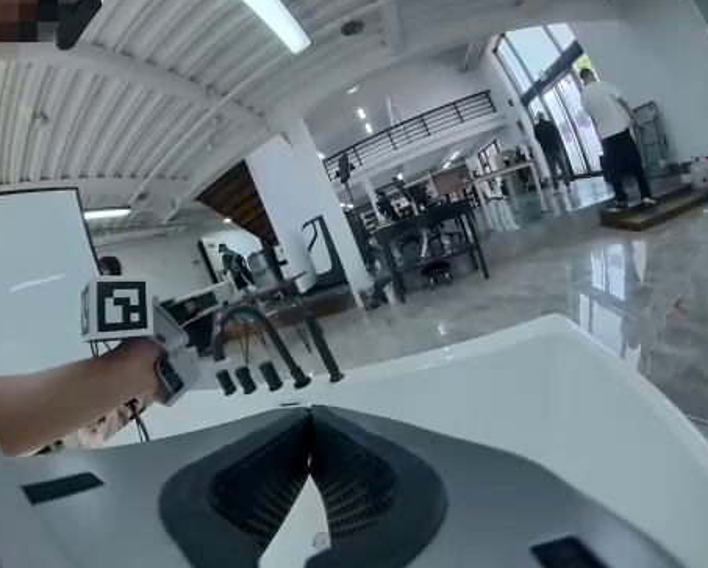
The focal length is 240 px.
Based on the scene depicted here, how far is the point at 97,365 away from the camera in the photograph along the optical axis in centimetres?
14.6

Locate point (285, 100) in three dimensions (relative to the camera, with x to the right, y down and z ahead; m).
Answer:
(-0.803, -2.407, 2.549)

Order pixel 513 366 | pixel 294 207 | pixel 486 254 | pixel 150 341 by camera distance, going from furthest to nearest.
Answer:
pixel 294 207
pixel 486 254
pixel 513 366
pixel 150 341

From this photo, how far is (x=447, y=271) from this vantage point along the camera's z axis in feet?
8.978

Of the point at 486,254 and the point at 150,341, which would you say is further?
the point at 486,254

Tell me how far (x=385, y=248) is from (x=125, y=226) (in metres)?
4.686

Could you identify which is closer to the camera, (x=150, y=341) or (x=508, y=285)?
(x=150, y=341)

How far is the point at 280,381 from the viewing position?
663 millimetres

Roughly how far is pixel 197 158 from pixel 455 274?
157.46 inches

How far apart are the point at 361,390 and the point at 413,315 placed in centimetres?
183.0

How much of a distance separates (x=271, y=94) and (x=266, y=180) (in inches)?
50.21

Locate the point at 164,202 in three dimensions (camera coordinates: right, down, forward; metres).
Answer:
(-3.280, -1.496, 3.233)

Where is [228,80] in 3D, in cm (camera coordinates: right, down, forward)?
(-119.2, -214.5, 177.9)

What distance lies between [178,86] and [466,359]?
2.709m

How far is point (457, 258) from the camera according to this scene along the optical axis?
291.2cm

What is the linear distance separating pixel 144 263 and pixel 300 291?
3.160m

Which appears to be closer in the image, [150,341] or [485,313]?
[150,341]

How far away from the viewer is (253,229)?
4.870m

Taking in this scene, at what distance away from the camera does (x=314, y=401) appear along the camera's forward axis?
1.999ft

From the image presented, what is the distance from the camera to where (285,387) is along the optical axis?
2.149 feet

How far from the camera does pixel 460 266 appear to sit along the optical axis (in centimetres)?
291.8

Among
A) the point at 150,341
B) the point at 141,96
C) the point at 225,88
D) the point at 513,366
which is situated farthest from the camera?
the point at 225,88

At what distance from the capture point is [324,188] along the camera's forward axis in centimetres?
288.3
